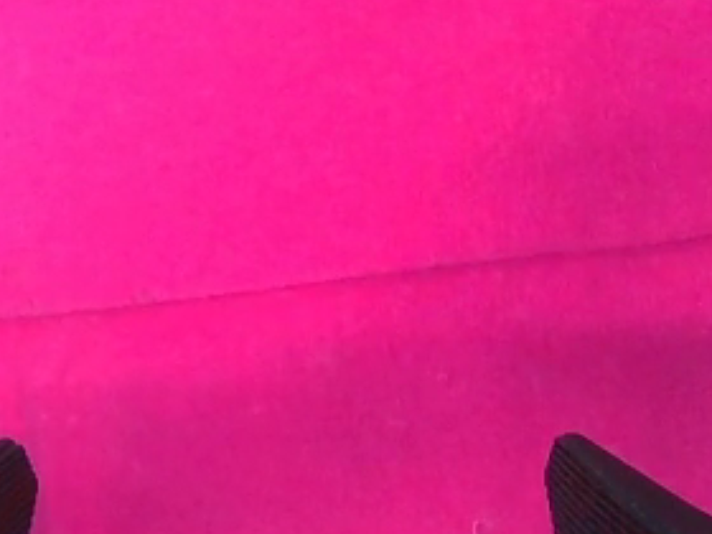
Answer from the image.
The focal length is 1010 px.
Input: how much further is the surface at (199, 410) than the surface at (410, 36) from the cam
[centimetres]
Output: 4.2 cm
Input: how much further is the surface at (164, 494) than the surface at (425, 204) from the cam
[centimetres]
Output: 4.8 cm
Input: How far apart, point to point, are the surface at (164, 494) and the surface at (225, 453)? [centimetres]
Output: 2.8 cm
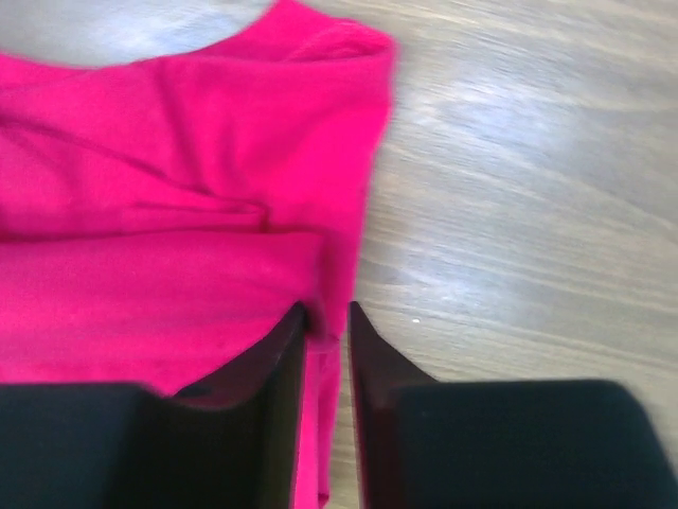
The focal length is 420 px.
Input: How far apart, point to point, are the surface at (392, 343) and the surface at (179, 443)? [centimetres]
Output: 16.6 cm
